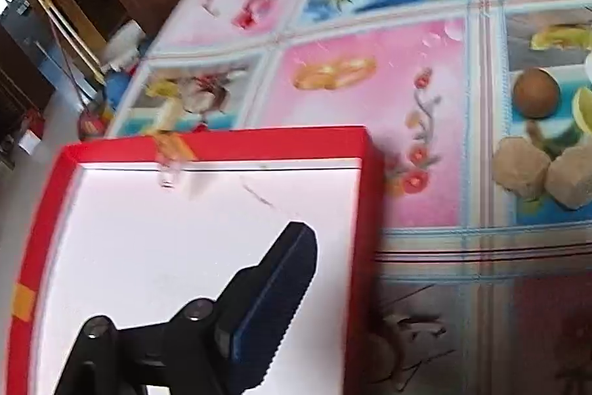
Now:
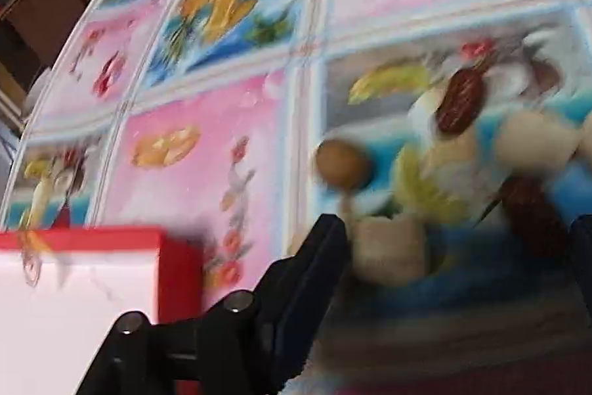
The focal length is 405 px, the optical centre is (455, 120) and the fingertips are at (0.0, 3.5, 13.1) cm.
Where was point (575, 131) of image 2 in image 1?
out of view
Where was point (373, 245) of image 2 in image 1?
[576, 161]
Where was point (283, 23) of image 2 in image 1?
out of view
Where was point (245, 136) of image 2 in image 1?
[428, 69]
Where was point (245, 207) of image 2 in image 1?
[431, 126]
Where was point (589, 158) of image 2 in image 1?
out of view
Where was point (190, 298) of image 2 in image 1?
[374, 199]
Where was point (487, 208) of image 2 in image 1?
out of view
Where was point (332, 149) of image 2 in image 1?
[533, 84]
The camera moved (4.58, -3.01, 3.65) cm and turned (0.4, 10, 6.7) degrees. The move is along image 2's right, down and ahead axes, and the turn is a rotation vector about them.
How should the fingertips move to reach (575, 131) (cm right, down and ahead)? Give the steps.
Same point in image 1: out of view, so can't triangulate
Estimated depth ≈ 13.6 cm
Right of the camera ≈ 4.2 cm
Down from the camera ≈ 0.4 cm
Offset = (right, down, depth) - fingertips = (4.2, 0.4, 13.6) - (0.0, 3.5, 13.1) = (4.2, -3.1, 0.5) cm
Would the fingertips close on that exact spot? no
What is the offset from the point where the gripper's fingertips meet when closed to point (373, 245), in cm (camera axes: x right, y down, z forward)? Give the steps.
Same point in image 1: (576, 161)
Lens distortion: small
With the camera's turn undone = (576, 161) rotated by (-0.4, -10, -6.7) degrees = (506, 152)
Parallax in x = 506 - 373 = 133 px
Pixels from centre = 506 - 455 = 51 px
Depth = (focal length · move right - pixels from centre · move ahead) / parallax = (405 · 4.58 - 51 · 3.65) / 133 = (1854.9 - 186.15) / 133 = 1668.75 / 133 = 12.5 cm
Right of the camera ≈ -2.7 cm
Down from the camera ≈ 4.0 cm
Offset = (right, down, depth) - fingertips = (-2.7, 4.0, 12.5) - (0.0, 3.5, 13.1) = (-2.7, 0.5, -0.6) cm
Would the fingertips close on that exact spot? maybe
